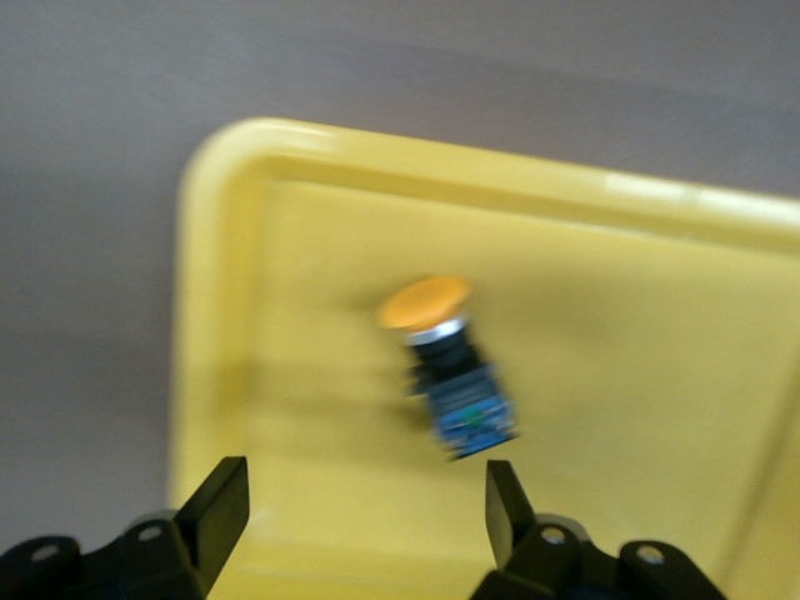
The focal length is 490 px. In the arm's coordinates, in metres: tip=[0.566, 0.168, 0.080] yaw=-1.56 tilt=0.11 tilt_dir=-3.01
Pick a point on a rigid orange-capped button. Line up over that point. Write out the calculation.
Rigid orange-capped button: at (431, 300)
Going straight down, the gripper lands at: (377, 385)
Gap right in the image: about 0.025 m
Gap up in the image: about 0.049 m
Image right, in the arm's axes = (cos(yaw), sin(yaw)) = (cos(-1.56), sin(-1.56)) = (0.011, -1.000)
Image up, in the arm's axes = (-sin(yaw), cos(yaw)) = (1.000, 0.011)
Move = gap right * image right + gap up * image up = 0.025 * (0.011, -1.000) + 0.049 * (1.000, 0.011) = (0.049, -0.024) m
New position = tip + move = (0.566, 0.168) + (0.049, -0.024) = (0.615, 0.144) m
Length of the move = sqrt(0.049^2 + (-0.024)^2) = 0.055 m
Already lined up (within 0.02 m)? 0.055 >= 0.02, so no
